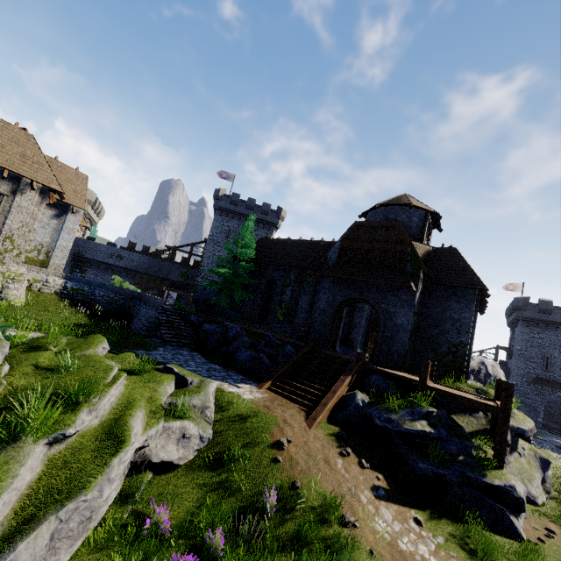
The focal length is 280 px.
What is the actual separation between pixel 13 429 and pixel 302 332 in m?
18.7

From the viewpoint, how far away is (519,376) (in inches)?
1547

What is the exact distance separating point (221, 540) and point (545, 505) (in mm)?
15664

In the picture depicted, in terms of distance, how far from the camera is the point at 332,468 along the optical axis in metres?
9.14

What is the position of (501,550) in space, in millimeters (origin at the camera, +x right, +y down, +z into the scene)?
(6670, 8123, 8453)

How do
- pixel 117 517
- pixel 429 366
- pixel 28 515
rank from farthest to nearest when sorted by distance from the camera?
pixel 429 366 > pixel 117 517 > pixel 28 515

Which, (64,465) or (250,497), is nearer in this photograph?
(64,465)

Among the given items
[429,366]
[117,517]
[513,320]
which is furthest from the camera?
[513,320]

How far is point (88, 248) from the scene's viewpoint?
134 feet

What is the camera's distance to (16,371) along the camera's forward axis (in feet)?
22.1

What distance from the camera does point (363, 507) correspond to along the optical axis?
8.32 m

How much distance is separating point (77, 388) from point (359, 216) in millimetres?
22912

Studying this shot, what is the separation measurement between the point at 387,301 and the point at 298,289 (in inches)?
342

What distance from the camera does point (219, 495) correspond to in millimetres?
7449

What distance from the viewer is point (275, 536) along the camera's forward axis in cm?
679

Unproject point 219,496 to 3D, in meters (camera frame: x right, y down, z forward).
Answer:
(-1.61, 5.72, 7.43)

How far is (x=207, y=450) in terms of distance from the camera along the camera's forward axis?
8.57 metres

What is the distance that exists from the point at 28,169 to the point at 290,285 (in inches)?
769

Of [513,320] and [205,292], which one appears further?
[513,320]

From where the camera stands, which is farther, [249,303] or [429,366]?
[249,303]

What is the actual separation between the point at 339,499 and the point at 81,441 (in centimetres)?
677

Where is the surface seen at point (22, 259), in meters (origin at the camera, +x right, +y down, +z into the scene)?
(-16.62, -1.38, 18.06)

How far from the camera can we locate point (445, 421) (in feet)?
39.2
